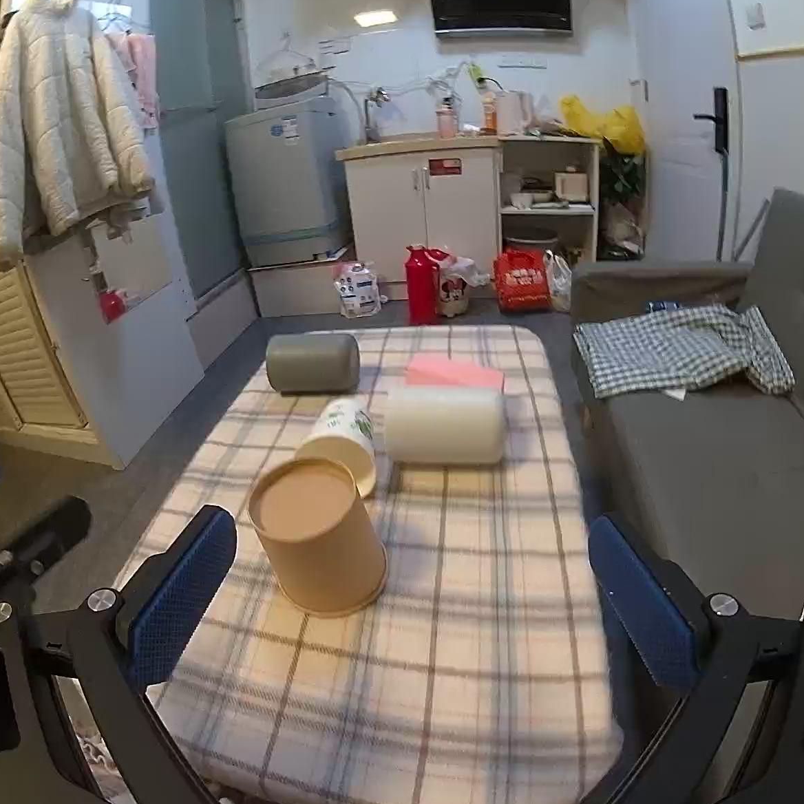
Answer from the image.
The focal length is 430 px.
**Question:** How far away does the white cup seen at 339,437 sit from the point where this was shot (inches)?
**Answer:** 13.1

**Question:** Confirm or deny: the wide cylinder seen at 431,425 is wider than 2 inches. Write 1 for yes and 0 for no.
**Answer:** 1

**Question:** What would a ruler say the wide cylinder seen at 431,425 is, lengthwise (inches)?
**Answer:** 4.0

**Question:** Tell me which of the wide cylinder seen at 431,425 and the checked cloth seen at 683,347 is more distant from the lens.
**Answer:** checked cloth

